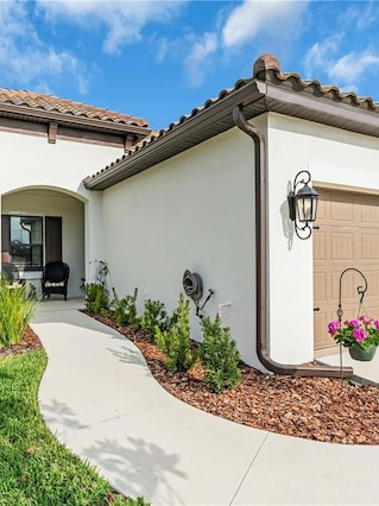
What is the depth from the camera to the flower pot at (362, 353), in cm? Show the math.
Edges: (348, 350), (376, 351)
Real span parallel to the image plane: about 32.5 cm
Span in pixels = sqrt((376 - 348)^2 + (351 - 350)^2) = 28 px
Focal length: about 350 px
Distance = focal length * real span / span in pixels = 350 * 32.5 / 28 = 406.2 cm
